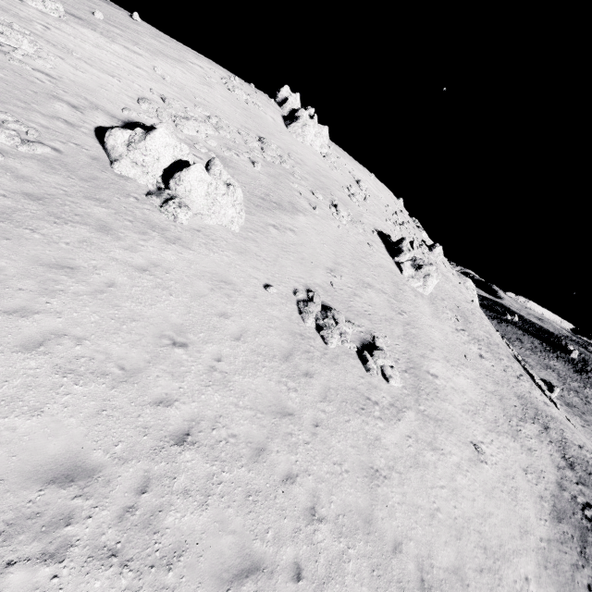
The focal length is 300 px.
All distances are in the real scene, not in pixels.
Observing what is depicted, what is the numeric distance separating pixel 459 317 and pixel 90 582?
36.8m

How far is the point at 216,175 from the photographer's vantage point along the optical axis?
15.2 metres

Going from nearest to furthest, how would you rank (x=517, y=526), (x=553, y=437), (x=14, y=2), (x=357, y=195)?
1. (x=517, y=526)
2. (x=14, y=2)
3. (x=553, y=437)
4. (x=357, y=195)

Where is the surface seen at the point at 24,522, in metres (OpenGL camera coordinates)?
(-4.69, -3.91, -5.11)

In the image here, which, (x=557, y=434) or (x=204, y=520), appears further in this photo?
(x=557, y=434)

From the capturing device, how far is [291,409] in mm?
10391

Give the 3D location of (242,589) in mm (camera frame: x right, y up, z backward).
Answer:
(-1114, -6151, -6199)

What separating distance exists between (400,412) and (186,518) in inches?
431

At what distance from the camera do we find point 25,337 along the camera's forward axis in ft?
23.2

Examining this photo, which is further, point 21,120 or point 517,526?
point 517,526

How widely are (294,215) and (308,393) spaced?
1494cm

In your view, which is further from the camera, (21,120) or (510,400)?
(510,400)

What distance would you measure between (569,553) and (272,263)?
2027 centimetres

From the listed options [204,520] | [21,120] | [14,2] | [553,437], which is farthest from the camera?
[553,437]

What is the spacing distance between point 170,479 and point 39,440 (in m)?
2.76

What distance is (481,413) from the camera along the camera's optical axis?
20078mm

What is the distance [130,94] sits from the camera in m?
19.5

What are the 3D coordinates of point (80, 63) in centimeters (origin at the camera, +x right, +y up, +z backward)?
(-1349, 1453, -1848)

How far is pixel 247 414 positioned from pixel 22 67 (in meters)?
20.2

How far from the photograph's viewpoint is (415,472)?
39.6ft

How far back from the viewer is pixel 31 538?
16.5 ft

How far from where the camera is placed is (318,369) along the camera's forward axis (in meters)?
12.8

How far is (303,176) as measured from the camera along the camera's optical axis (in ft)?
97.7
